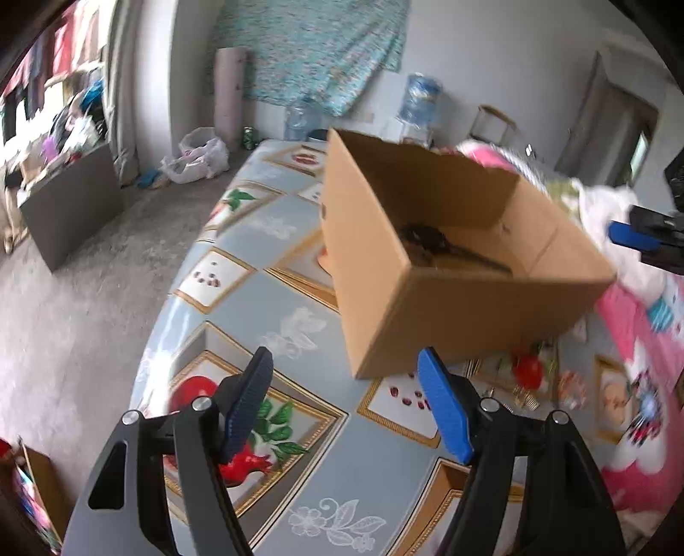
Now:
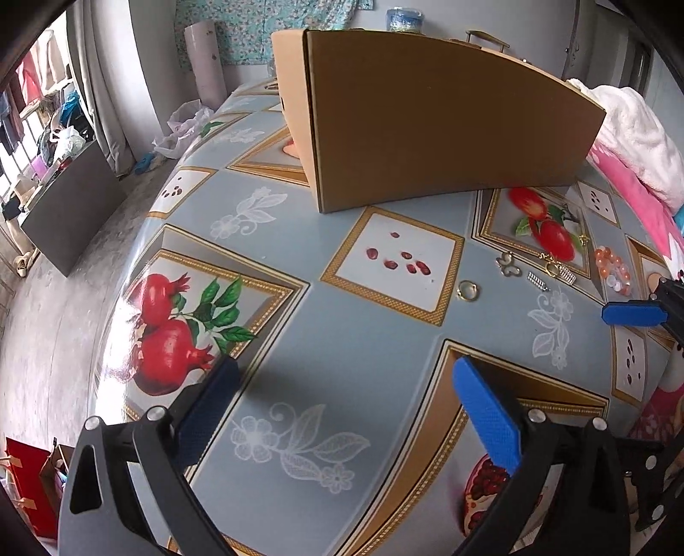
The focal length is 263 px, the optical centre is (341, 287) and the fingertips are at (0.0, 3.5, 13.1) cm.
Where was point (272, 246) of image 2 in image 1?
[316, 377]
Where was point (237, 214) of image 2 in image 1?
[281, 333]
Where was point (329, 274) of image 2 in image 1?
[362, 407]
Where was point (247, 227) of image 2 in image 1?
[292, 350]
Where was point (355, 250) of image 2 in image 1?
[382, 388]
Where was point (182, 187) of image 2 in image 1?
[219, 279]
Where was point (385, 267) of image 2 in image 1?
[403, 403]
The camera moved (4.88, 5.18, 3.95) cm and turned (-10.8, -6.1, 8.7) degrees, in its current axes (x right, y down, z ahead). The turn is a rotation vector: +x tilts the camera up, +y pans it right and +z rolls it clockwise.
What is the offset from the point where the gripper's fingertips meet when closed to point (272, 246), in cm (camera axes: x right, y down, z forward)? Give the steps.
Same point in image 1: (316, 377)
Lens distortion: small
Corrected for the turn = (316, 377) rotated by (10.8, 6.1, -8.7) degrees = (354, 325)
Disparity in x = 354 - 272 = 82 px
Pixels from centre = 354 - 341 = 13 px
Depth = (focal length * move right - pixels from centre * move ahead) / disparity = (263 * 4.88 - 13 * 3.95) / 82 = (1283.44 - 51.35) / 82 = 1232.09 / 82 = 15.0 cm
Right of the camera ~ -4.1 cm
Down from the camera ~ -2.5 cm
Offset = (right, down, depth) - fingertips = (-4.1, -2.5, 15.0) - (0.0, 3.5, 13.1) = (-4.1, -6.0, 1.9) cm
Would the fingertips close on that exact spot? no
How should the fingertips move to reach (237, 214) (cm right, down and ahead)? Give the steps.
Same point in image 1: (281, 333)
Lens distortion: too large to triangulate
Depth by eye ~ 16.3 cm
Right of the camera ~ -7.0 cm
Down from the camera ~ -5.0 cm
Offset = (right, down, depth) - fingertips = (-7.0, -5.0, 16.3) - (0.0, 3.5, 13.1) = (-7.0, -8.5, 3.2) cm
Would the fingertips close on that exact spot? no
